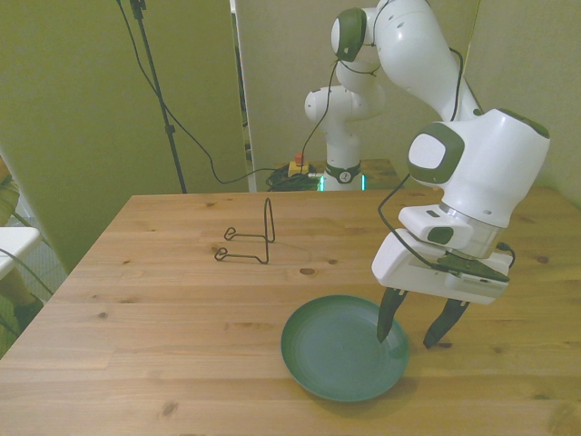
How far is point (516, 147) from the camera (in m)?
0.404
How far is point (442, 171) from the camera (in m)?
0.465
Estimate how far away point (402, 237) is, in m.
0.456
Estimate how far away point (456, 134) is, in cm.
46.4
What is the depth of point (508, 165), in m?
0.409
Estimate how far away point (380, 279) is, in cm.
47.1
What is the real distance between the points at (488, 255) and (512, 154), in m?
0.129
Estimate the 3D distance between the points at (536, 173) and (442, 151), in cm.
10.7
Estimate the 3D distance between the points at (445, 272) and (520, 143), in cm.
18.4
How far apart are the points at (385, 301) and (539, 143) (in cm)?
27.5
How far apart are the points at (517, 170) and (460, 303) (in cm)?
21.0
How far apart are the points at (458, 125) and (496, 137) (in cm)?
6.7
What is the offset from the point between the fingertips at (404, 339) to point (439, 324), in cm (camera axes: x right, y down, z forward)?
5.1, -2.4, -0.7
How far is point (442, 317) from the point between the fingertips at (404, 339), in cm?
6.6
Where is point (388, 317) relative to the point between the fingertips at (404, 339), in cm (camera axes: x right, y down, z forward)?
-3.4, -4.4, -3.7
